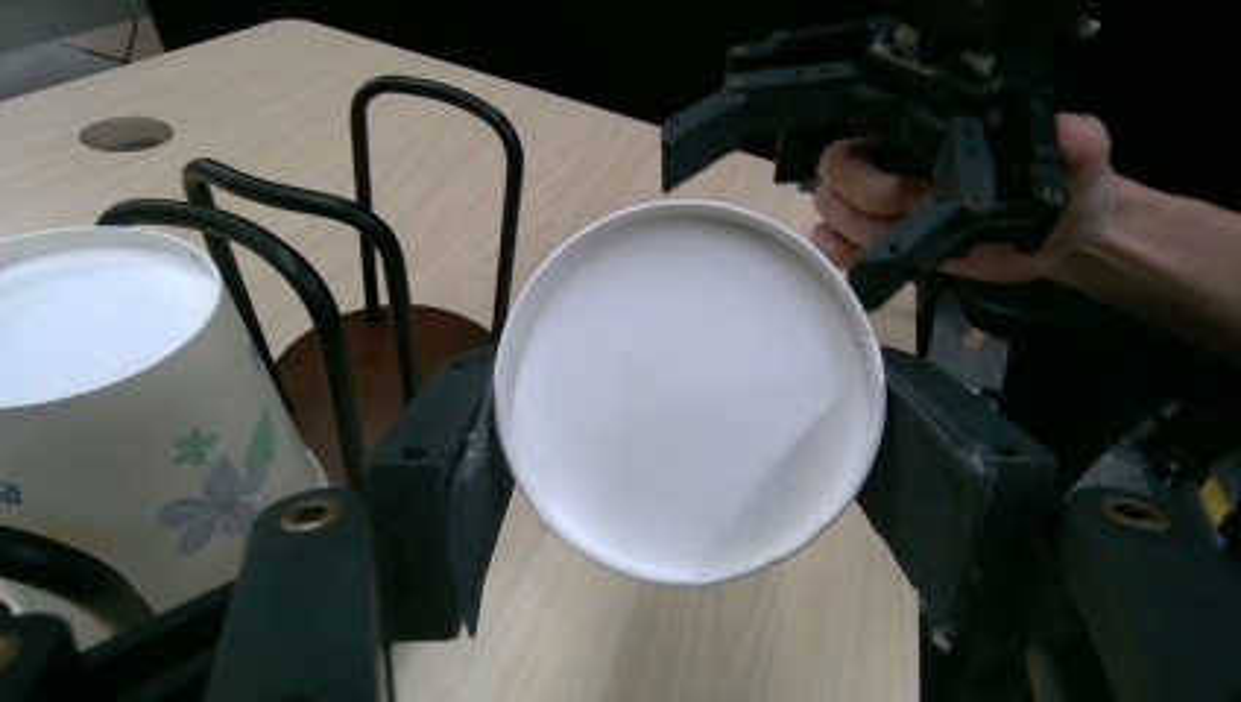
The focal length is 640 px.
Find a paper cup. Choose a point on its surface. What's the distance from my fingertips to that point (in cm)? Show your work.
Where the fingertips would meet: at (675, 393), depth ≈ 11.4 cm
Paper cup: at (692, 367), depth ≈ 8.6 cm
Forward = object depth − fingertip depth = 8.6 − 11.4 = -2.8 cm
Right of the fingertips ≈ 0.0 cm
Down from the fingertips ≈ -0.5 cm
Distance = √(forward² + right² + down²) = √((-2.8)² + 0.0² + (-0.5)²) = 2.8 cm
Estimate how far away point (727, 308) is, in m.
0.087
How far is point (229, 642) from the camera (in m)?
0.051
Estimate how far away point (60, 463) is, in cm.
11.1
